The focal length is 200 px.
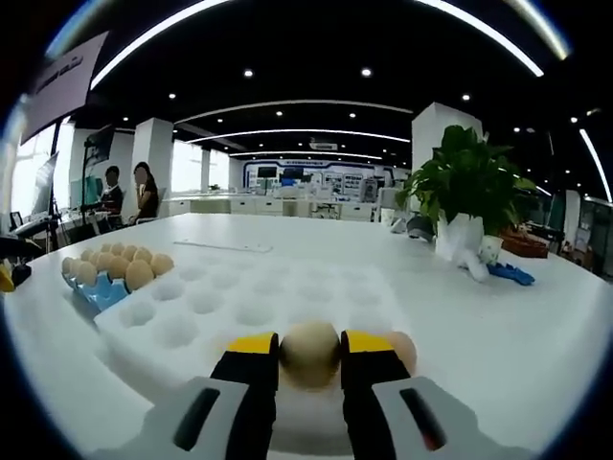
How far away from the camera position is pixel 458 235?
39.4 centimetres

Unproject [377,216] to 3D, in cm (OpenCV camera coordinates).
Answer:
(92.5, -29.7, 263.7)

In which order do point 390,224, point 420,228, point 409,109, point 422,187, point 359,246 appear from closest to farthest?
point 422,187, point 359,246, point 420,228, point 390,224, point 409,109

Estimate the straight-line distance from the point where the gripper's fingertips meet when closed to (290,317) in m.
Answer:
0.055

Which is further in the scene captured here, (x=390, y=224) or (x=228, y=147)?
(x=228, y=147)

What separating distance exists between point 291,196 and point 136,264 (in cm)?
275.5

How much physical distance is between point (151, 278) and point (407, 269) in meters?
0.451

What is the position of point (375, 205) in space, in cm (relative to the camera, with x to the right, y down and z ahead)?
(94.6, -46.3, 276.5)

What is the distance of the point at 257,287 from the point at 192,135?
21.530 feet

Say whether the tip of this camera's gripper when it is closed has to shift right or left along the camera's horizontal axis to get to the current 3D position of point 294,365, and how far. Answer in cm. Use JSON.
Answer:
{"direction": "left", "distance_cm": 1.9}

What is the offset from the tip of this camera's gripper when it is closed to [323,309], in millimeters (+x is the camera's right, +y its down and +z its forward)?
(2, 14, 62)

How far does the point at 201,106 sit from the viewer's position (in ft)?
10.769

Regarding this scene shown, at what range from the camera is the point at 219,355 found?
0.114 metres

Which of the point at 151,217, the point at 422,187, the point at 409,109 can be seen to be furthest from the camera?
the point at 409,109

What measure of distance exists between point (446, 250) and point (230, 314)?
0.515m

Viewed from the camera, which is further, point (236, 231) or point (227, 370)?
point (236, 231)

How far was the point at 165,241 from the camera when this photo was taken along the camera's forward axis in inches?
19.57

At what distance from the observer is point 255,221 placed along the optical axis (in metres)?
0.913

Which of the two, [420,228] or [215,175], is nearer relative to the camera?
[420,228]

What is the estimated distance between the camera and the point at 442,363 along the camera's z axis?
133 millimetres

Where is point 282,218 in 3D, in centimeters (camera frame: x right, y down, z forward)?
(-14.4, -9.8, 103.7)

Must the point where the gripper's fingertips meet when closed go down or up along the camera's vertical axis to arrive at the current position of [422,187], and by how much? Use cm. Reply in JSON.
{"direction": "up", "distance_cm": 18.7}

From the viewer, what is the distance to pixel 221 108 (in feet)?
11.629

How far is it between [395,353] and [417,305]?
0.209m

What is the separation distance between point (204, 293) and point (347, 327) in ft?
0.503

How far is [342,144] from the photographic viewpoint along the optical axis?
5.647 metres

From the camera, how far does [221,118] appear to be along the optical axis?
166.28 inches
